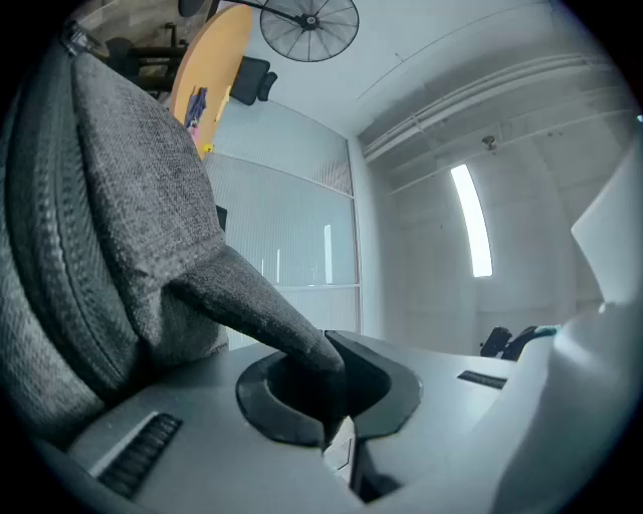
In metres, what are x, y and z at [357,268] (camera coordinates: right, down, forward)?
(0.404, 0.151, 1.756)

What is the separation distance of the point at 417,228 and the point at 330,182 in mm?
1668

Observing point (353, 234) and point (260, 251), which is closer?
point (260, 251)

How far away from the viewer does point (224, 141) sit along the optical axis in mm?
1023

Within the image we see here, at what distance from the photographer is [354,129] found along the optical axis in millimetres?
2040

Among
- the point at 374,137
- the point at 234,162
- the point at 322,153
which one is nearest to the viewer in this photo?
the point at 234,162

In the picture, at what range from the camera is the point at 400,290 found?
7.375 feet

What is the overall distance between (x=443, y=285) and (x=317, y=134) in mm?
2813

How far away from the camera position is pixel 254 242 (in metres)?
1.137

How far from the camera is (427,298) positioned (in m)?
2.059

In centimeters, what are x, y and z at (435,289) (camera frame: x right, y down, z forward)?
(172.6, 52.0, 198.6)

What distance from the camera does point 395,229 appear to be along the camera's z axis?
241.0 centimetres

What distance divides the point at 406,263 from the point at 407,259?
0.233 feet

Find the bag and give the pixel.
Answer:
[101,221]

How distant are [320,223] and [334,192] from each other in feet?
1.566

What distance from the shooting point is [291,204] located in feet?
4.495

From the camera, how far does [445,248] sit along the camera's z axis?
1.928 m

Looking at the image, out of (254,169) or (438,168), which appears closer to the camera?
(254,169)
